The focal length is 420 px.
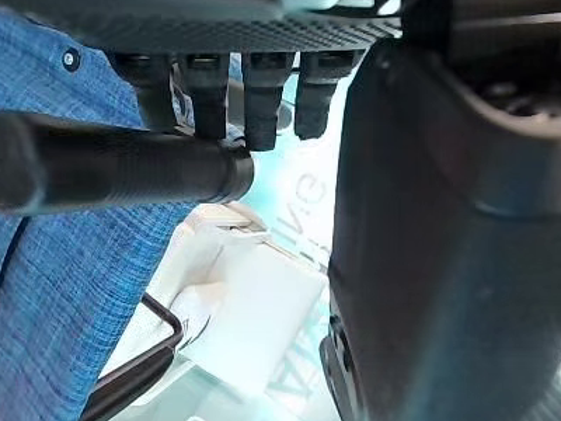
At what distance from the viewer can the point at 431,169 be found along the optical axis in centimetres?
5.1

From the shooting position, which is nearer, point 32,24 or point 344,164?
point 344,164

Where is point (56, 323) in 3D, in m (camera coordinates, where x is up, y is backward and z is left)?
(-0.076, -0.280, 0.152)

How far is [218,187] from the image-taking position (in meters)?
0.126

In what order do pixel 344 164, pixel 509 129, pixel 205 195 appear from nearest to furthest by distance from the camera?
pixel 509 129
pixel 344 164
pixel 205 195

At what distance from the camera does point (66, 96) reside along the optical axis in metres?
0.281

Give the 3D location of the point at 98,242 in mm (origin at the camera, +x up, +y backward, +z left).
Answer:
(-20, -267, 118)

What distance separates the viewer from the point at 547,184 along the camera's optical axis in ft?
0.145

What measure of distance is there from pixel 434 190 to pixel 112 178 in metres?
0.062

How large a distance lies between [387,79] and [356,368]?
47 mm

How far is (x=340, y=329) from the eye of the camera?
0.261ft

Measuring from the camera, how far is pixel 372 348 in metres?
0.067

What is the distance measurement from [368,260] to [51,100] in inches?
11.50

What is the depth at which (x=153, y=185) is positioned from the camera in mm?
98

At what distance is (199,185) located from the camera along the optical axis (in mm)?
116

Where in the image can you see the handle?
(110, 166)

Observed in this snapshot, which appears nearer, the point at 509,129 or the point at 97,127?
the point at 509,129
